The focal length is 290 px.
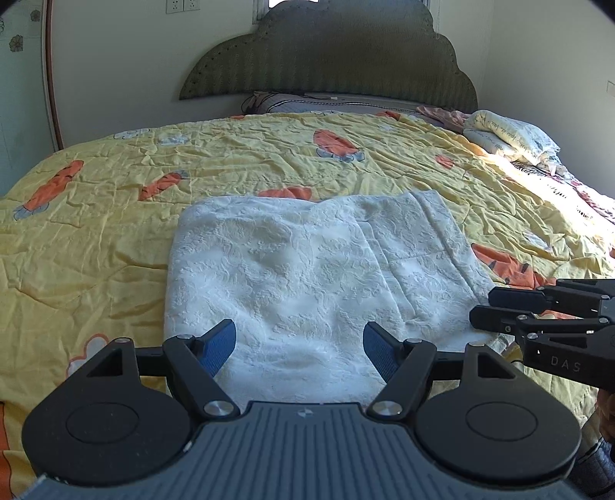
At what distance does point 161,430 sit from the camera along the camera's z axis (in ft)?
0.16

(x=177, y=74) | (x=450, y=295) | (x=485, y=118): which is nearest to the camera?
(x=450, y=295)

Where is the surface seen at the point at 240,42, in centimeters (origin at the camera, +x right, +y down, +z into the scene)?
(-32.1, -109.0, 112.6)

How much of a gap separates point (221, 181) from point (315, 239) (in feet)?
0.78

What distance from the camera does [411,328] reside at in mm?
197

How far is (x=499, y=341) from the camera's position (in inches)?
6.95

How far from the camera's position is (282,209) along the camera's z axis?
27.2cm

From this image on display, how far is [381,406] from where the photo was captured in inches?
2.45

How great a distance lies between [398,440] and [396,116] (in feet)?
3.43

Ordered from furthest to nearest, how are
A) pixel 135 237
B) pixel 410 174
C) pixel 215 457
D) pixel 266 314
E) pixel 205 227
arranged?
pixel 410 174, pixel 135 237, pixel 205 227, pixel 266 314, pixel 215 457

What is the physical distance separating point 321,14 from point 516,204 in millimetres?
1415

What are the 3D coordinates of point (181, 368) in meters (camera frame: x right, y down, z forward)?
(-0.036, 0.032, 0.074)

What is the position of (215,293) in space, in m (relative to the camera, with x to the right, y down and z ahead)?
(-0.063, 0.025, 0.197)

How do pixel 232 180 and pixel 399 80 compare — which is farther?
pixel 399 80

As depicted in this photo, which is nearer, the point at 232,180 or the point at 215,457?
the point at 215,457

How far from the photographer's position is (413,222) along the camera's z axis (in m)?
0.27

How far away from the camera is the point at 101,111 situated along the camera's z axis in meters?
1.09

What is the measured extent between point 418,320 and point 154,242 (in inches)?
10.82

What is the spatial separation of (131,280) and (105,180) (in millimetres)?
292

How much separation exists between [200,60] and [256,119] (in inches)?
32.10

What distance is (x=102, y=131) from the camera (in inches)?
45.63

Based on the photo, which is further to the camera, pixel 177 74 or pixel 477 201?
pixel 177 74

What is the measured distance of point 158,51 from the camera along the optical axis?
1.02 meters
